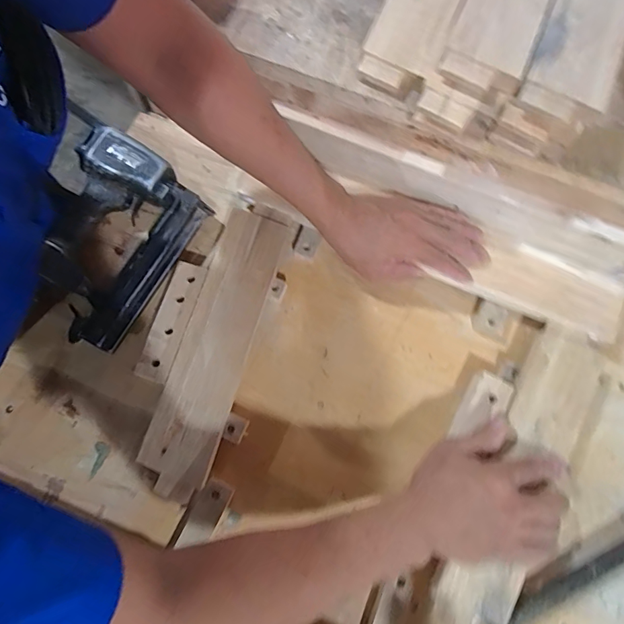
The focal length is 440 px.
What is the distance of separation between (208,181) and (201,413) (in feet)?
1.005

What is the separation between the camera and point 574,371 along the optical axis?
0.493 m

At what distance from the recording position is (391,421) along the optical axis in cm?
50.7

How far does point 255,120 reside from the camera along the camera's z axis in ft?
1.368

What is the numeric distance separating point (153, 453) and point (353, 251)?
29.8 cm

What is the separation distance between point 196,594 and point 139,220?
0.425m

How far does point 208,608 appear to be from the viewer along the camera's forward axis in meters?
0.309

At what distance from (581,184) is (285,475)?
43.0 cm

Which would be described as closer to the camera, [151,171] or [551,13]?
[551,13]

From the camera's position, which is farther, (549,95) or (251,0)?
(251,0)

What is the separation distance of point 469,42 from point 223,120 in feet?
0.764

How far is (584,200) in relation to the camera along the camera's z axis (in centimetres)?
45.7

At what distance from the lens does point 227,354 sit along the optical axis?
482 mm

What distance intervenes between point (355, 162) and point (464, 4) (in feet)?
0.591

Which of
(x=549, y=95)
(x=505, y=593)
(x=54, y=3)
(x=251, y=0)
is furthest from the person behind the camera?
(x=251, y=0)

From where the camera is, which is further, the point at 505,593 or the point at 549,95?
the point at 505,593

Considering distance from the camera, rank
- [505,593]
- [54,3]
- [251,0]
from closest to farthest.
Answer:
[54,3], [505,593], [251,0]

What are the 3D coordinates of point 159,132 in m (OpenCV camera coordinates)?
(-0.208, -0.244, 0.605)

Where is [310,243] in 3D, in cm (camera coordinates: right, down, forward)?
(-0.1, -8.4, 54.7)

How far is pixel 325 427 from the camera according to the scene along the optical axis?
1.651 ft

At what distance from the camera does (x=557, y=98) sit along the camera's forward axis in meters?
0.383

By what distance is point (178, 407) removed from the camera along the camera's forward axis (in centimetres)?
46.8

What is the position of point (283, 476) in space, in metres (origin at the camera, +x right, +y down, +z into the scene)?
(-0.031, 0.180, 0.487)
